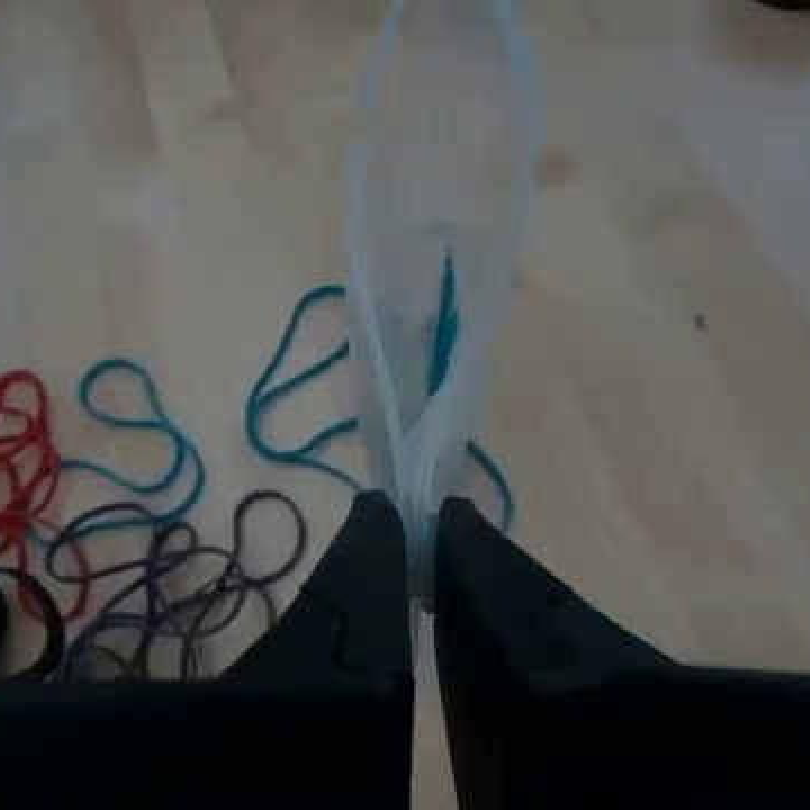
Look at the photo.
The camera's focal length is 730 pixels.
Q1. Report the depth value at the bag located at (462,120). No need to be exact.
A1. about 33 cm

Q2. By how much, and which way, is the bag located at (462,120) off to the side of the gripper? No need to be exact.
A2. 4 cm right

